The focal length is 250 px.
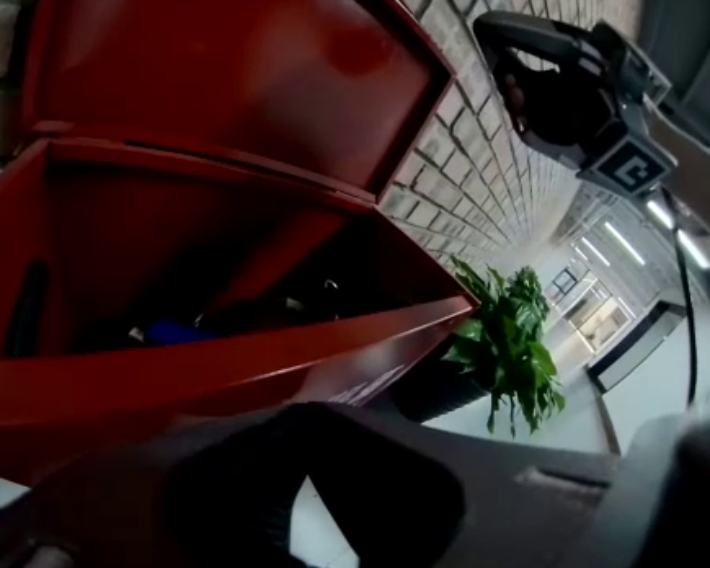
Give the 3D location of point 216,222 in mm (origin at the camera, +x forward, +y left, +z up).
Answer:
(196, 124, 57)

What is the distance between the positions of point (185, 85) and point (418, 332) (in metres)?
0.228

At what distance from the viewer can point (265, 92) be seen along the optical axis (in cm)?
15.5

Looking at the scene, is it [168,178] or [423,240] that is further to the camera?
[423,240]

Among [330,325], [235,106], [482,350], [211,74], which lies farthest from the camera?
[482,350]

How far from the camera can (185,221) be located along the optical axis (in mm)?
175

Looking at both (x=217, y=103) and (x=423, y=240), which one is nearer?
(x=217, y=103)

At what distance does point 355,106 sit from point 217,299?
25.8cm

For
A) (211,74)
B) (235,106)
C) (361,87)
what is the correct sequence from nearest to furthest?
(211,74), (235,106), (361,87)

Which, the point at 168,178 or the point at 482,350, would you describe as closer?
the point at 168,178

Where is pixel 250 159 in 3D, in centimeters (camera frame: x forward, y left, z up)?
(18.0, 8.4, 10.6)

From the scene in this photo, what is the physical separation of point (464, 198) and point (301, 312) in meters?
0.565

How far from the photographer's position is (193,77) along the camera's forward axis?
0.115 m

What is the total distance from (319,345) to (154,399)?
2.24 inches

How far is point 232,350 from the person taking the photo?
0.064 metres

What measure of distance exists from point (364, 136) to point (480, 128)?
1.082 feet

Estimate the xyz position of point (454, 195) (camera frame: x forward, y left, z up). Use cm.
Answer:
(56.7, -24.1, 21.0)

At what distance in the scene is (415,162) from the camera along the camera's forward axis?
385 mm

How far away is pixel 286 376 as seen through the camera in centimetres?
8.9

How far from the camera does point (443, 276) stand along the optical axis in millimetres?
250

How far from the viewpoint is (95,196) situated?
0.360ft

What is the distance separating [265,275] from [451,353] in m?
0.497

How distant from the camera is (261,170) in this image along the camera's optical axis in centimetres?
19.1
